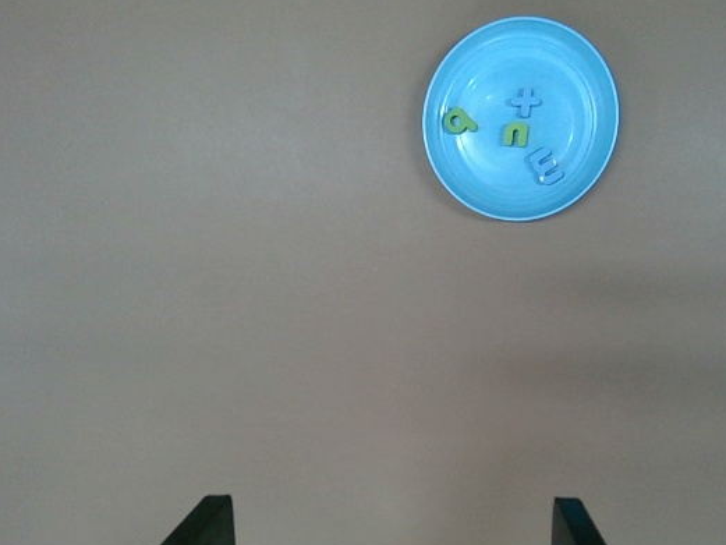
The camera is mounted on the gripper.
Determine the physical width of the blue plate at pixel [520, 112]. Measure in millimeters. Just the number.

199

